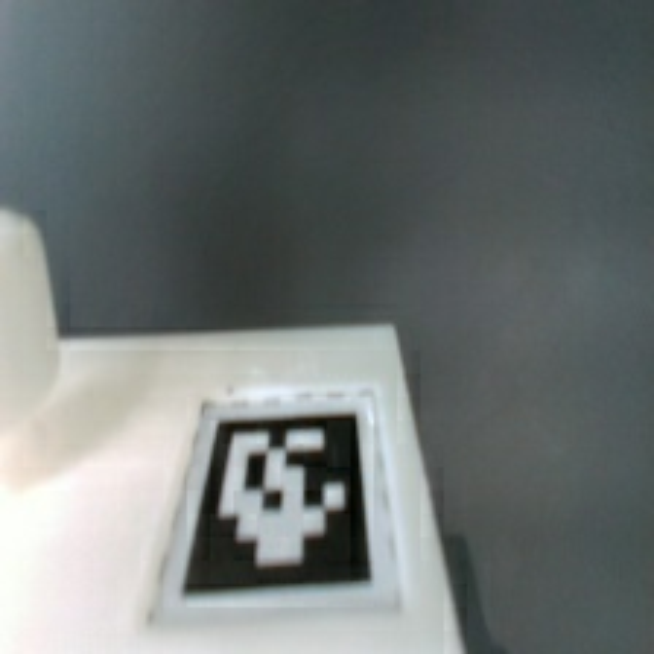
Looking through the camera, point (232, 302) is about 14.2cm away.
Relative to the camera, point (369, 124) sits at a depth of 13.1cm.
Point (599, 462) lies at roughly 15.8cm from the camera.
The vector from point (591, 27) to point (369, 124) has a length of 6.2cm.
Point (602, 462) sits 15.8cm from the camera.
The picture puts point (418, 179) at a depth of 13.5cm.
In camera coordinates, point (591, 27) has a depth of 12.6cm.
